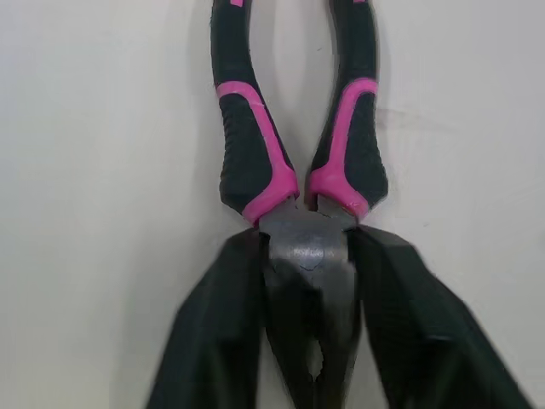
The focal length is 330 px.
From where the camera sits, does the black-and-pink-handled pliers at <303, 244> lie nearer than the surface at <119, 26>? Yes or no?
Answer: yes
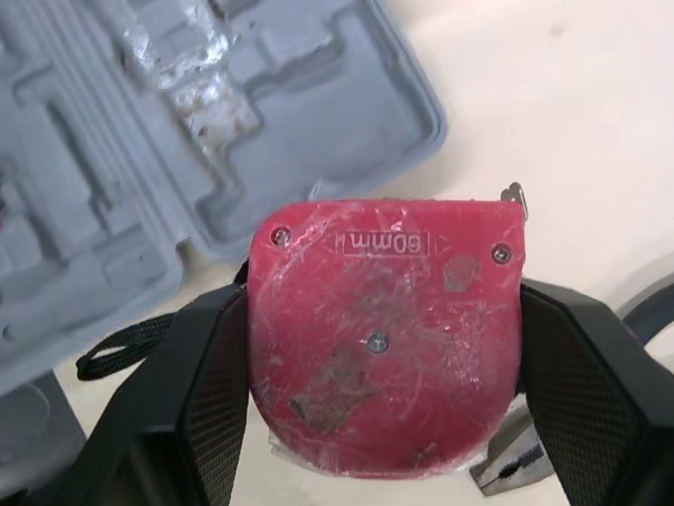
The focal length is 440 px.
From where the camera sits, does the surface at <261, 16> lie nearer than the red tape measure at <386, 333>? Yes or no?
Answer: no
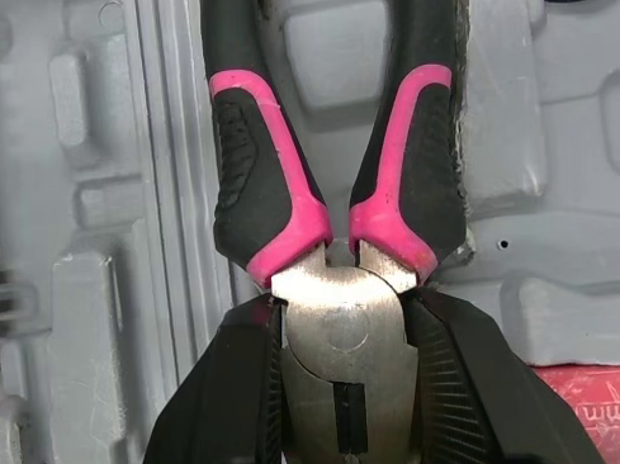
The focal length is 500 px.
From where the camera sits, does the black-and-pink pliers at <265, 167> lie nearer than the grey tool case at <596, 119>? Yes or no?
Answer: yes
